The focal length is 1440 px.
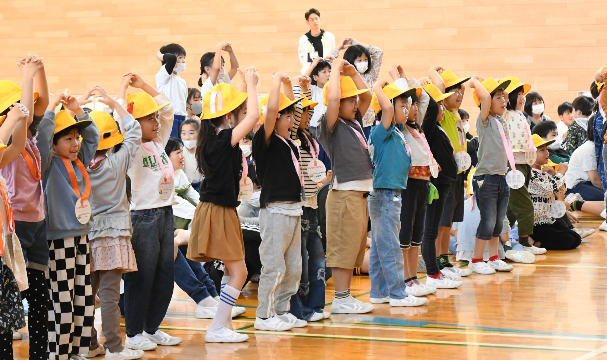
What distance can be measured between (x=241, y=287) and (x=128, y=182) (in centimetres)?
112

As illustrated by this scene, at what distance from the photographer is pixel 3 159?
7052 millimetres

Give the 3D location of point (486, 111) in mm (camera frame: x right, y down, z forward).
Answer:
(1660, -624, 13018)

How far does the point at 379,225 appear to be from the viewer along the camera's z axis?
10892 mm

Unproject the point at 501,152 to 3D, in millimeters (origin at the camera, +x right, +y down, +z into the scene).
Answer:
(1797, -253, 13019)

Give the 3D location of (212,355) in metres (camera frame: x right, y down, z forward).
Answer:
(-0.54, 1.04, 8.48)

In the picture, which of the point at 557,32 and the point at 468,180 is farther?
the point at 557,32

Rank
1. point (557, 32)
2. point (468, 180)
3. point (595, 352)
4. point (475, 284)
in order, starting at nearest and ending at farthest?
point (595, 352), point (475, 284), point (468, 180), point (557, 32)

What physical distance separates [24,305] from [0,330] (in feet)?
16.1

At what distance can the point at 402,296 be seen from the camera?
1091 centimetres

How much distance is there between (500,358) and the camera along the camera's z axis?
8.03 m

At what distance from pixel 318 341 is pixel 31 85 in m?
2.68

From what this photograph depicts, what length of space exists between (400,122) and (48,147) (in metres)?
4.18

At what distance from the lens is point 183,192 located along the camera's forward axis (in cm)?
1257

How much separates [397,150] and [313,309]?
151 cm

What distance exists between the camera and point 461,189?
42.5 ft

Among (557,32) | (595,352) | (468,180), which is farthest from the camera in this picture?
(557,32)

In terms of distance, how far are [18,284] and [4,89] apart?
136 cm

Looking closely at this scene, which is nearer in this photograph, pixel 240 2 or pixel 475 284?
pixel 475 284

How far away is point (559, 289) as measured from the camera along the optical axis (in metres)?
11.7

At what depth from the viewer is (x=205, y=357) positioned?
842cm

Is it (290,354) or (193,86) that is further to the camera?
(193,86)

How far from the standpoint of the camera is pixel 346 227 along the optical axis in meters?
10.4
